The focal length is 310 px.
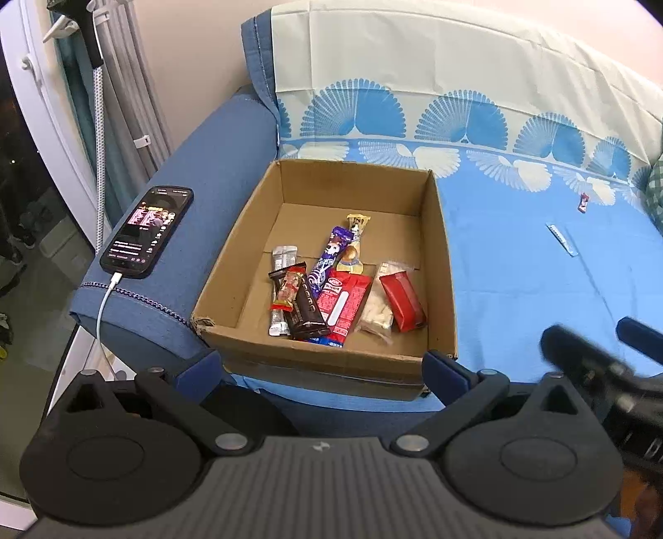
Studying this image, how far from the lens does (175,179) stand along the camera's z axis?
0.443 meters

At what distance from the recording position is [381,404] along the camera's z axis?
14.77 inches

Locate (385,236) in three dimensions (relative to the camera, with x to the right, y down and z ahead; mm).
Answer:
(108, -73, 531)

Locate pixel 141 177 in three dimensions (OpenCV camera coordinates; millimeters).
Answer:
(-569, -311, 803)

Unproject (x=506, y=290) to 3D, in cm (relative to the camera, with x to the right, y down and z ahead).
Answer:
(31.9, 2.2, 47.2)

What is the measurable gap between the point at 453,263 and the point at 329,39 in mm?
603

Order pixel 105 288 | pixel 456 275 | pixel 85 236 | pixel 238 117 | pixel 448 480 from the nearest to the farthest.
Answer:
pixel 448 480, pixel 105 288, pixel 456 275, pixel 238 117, pixel 85 236

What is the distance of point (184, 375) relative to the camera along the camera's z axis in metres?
0.102

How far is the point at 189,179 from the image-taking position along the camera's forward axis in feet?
1.464

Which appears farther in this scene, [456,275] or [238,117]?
[238,117]

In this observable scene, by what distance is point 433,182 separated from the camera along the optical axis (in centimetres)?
46.6

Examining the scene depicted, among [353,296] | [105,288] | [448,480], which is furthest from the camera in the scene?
[353,296]

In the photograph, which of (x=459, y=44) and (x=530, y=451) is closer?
(x=530, y=451)

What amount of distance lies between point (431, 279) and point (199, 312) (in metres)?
0.315

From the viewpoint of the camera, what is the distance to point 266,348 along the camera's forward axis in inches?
12.29

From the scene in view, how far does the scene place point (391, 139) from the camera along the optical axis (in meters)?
0.752

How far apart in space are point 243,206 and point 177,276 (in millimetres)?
192

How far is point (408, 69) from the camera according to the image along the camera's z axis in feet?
2.040

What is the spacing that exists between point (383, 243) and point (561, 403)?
0.463 meters

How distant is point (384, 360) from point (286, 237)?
1.042ft

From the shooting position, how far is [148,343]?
0.972ft

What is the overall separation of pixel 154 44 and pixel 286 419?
1155mm

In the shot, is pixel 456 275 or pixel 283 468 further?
pixel 456 275
